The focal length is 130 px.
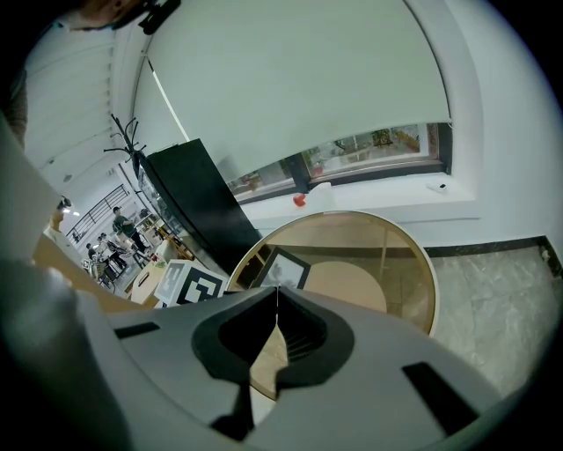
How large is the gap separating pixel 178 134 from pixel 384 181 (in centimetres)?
174.4

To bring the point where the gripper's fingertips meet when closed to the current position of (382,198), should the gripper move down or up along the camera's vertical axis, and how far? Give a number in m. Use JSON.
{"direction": "up", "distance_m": 0.175}

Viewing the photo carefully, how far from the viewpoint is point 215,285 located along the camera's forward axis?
0.17m

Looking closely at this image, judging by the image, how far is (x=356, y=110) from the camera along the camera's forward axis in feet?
1.44

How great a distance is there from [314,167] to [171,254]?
7.314 feet

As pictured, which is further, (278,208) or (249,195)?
(249,195)

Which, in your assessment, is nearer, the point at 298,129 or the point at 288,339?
the point at 288,339

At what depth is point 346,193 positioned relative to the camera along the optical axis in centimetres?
70.1

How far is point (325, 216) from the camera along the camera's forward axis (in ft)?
1.78

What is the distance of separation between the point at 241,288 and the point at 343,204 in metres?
0.60

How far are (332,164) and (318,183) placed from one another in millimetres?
192

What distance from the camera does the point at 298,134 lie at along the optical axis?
0.63m

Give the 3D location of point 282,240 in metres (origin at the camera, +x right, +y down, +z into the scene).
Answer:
(0.006, 0.070, 0.609)

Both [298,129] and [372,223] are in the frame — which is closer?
[372,223]

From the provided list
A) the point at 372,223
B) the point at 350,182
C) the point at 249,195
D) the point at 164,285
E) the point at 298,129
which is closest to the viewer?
the point at 164,285

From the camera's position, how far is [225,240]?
815 millimetres

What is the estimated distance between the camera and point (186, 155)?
0.61 metres

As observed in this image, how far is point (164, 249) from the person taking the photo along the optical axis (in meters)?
1.54

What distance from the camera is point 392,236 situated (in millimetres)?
349

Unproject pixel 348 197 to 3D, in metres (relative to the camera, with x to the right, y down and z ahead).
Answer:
(0.358, -0.144, 0.660)

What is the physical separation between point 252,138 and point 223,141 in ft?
0.85

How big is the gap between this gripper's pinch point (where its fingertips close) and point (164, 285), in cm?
17.1

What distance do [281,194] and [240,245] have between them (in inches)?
20.00

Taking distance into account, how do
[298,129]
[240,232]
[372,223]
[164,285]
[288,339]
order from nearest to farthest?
[288,339], [164,285], [372,223], [298,129], [240,232]

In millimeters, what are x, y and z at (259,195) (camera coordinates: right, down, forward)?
(-208, -272, 1202)

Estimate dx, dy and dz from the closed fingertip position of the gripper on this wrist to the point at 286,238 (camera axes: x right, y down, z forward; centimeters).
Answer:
(2.9, 1.0, 50.4)

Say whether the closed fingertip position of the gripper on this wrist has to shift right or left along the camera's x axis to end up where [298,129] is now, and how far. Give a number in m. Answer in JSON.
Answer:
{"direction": "right", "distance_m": 0.096}
